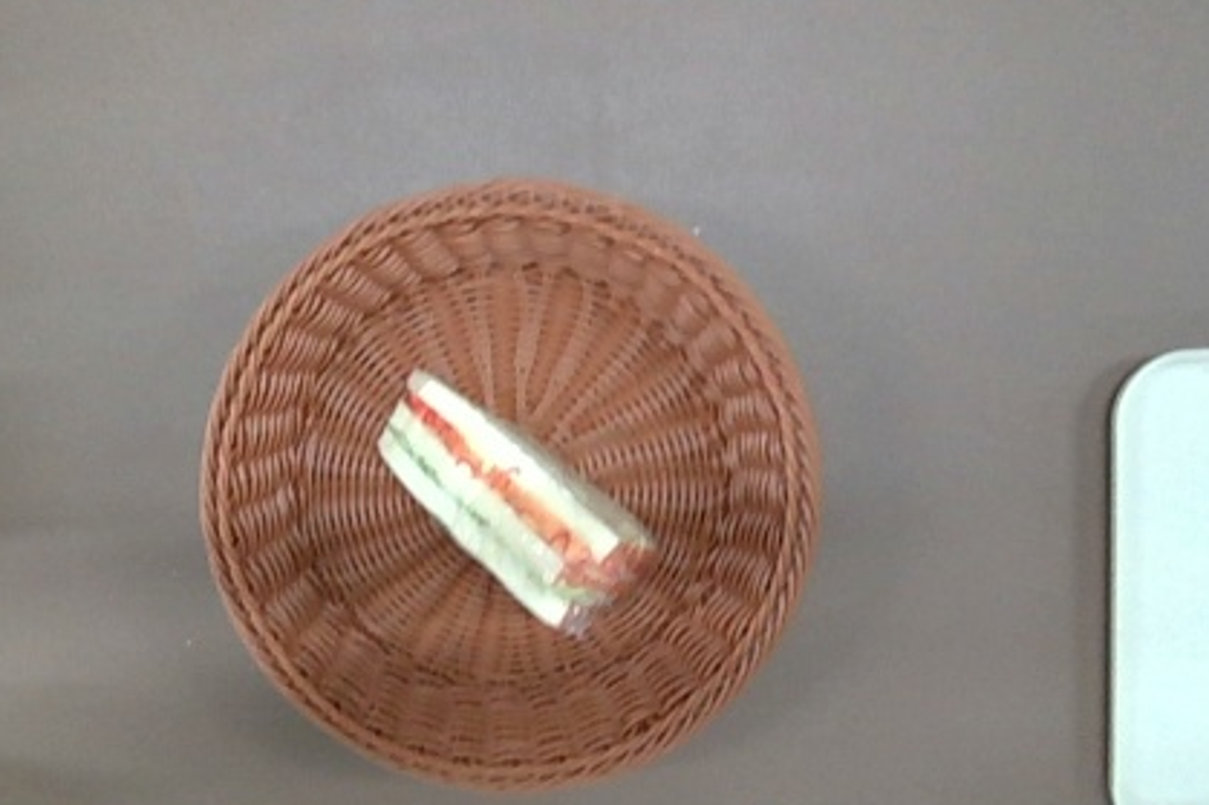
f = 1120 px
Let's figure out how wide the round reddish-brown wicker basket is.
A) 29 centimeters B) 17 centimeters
A
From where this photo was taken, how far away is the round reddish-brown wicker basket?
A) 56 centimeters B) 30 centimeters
A
